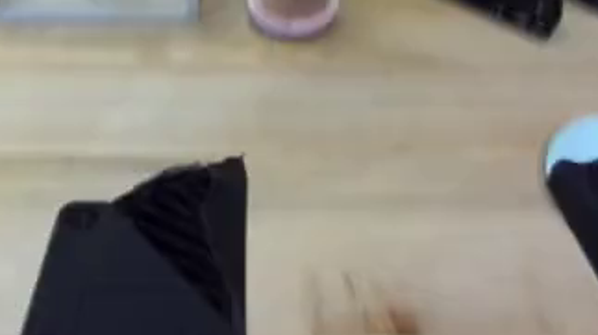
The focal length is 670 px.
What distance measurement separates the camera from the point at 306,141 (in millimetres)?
527

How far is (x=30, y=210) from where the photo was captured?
1.570 ft

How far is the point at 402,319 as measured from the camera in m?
0.468

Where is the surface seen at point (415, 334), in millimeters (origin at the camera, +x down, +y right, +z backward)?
(110, 77, -464)

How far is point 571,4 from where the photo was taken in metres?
0.620

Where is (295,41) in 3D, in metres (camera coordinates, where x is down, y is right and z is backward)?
(-0.108, -0.004, -0.574)

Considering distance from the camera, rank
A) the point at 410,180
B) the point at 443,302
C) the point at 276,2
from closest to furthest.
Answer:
the point at 443,302 < the point at 410,180 < the point at 276,2

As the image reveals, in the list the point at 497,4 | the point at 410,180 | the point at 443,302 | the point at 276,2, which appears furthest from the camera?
the point at 497,4

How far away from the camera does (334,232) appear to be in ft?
1.615

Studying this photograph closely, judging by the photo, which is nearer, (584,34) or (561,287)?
(561,287)

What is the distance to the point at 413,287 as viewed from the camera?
0.479m

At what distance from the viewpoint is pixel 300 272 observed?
476 mm

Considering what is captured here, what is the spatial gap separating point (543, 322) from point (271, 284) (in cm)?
18.5

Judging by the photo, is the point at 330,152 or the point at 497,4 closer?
the point at 330,152

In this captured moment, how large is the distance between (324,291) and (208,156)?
0.133 metres

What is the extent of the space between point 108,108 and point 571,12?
0.415 metres

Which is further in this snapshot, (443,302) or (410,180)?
(410,180)

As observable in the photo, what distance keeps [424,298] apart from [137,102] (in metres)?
0.262

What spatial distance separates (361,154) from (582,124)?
17.7cm

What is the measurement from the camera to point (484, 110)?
55.6 centimetres

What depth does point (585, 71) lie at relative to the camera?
584mm

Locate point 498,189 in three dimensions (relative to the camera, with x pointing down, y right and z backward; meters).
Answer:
(0.016, 0.149, -0.521)

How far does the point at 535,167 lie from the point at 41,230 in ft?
1.221
